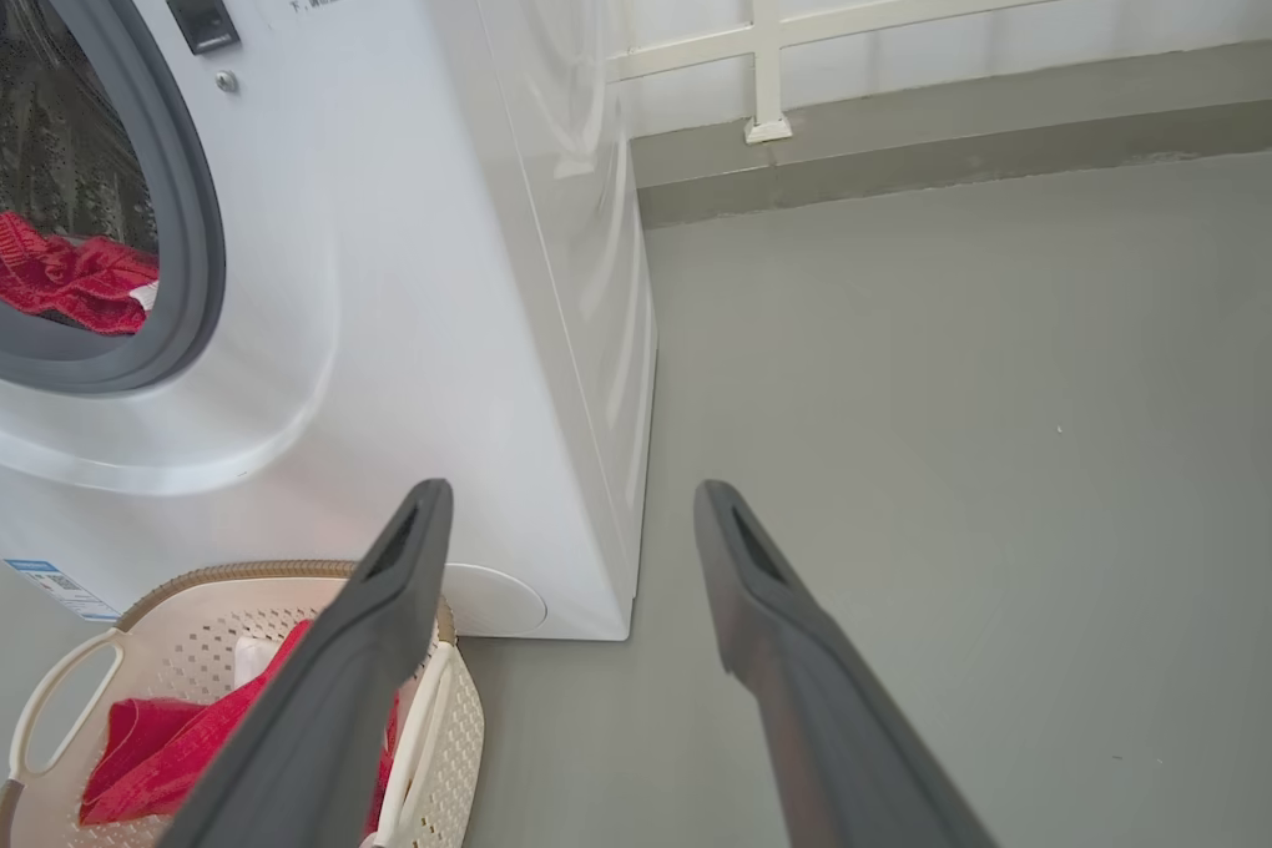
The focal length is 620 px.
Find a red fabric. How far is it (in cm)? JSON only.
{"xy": [51, 276], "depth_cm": 38.8}
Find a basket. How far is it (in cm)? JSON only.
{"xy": [223, 602], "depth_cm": 47.9}
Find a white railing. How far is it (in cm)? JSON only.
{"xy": [772, 33], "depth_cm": 90.3}
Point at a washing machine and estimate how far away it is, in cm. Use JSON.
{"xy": [318, 120], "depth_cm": 23.8}
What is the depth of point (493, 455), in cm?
34.6
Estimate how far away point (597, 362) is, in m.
0.413
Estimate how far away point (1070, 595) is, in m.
0.426
